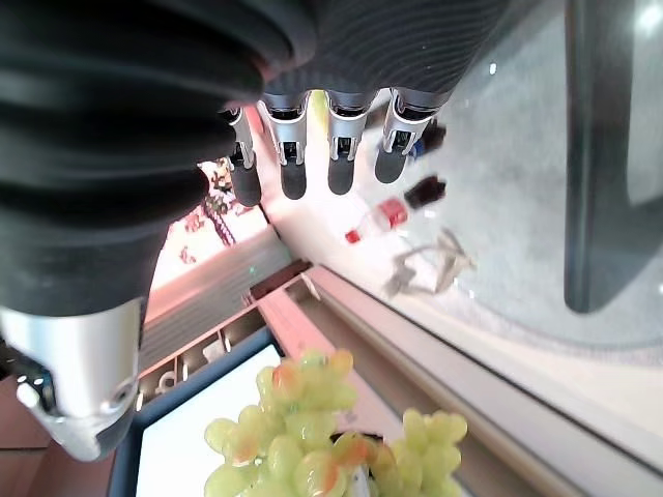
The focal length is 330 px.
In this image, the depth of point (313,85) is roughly 89 mm.
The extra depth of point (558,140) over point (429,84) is 350 mm.
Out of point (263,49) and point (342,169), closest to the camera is point (263,49).
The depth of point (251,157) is 135 mm.
